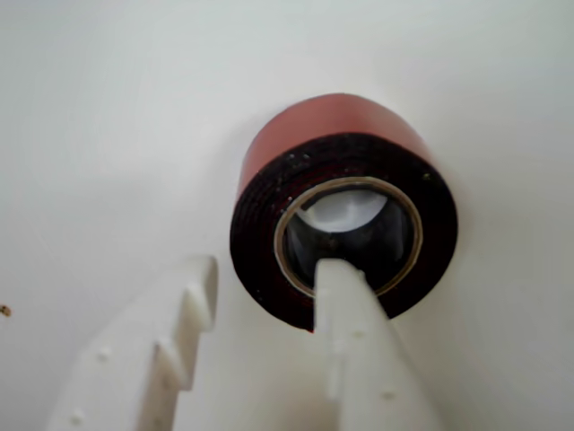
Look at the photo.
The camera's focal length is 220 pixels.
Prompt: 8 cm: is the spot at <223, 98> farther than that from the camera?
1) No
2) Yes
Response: 2

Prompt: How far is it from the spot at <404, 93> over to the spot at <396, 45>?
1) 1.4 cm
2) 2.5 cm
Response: 2

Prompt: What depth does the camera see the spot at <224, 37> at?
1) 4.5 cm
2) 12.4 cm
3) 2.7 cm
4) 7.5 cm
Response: 2

